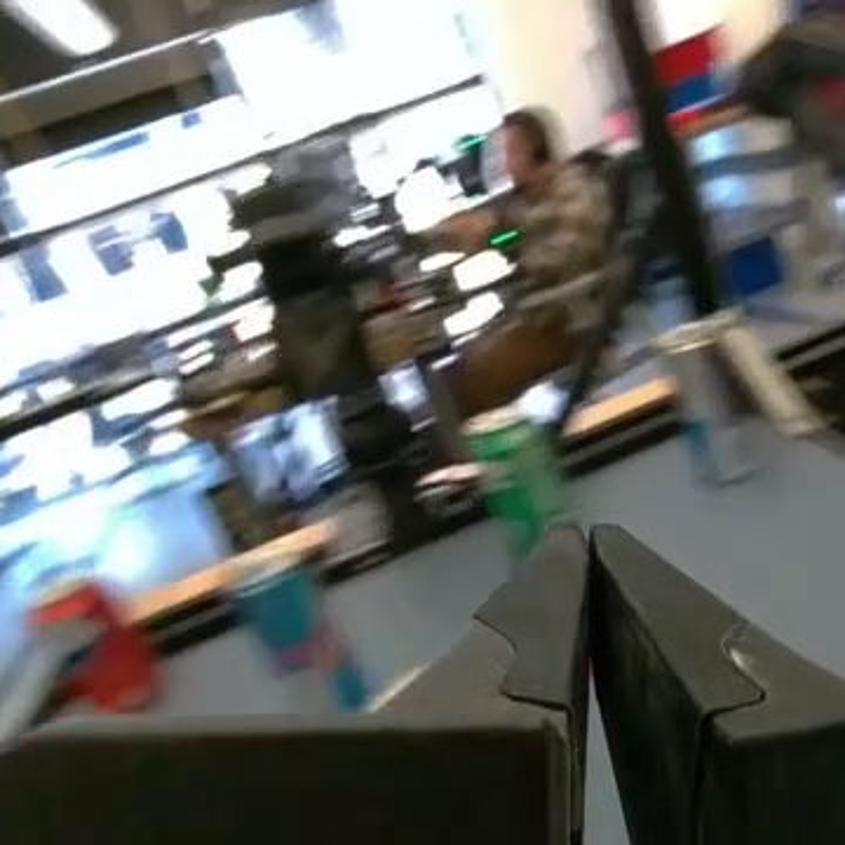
Query: You're looking through the wrist camera. How would you move to aim straight at the blue-tabbed can @ (x=275, y=587)? Answer in a sentence.
Result: Move 6.8 in to the left and 8.6 in down.
Query: What's the approach-axis offset to the blue-tabbed can @ (x=275, y=587) from the fingertips? Tell me briefly.
Result: Approximately 13.6 in.
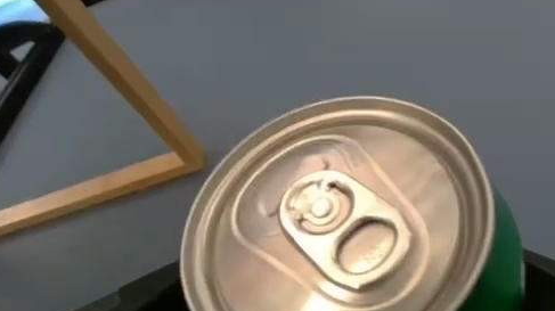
Query: You're looking through the wrist camera. How would you move to aim straight at the can? Answer in a sentence.
Result: Move 0.2 in to the left and 0.8 in up.
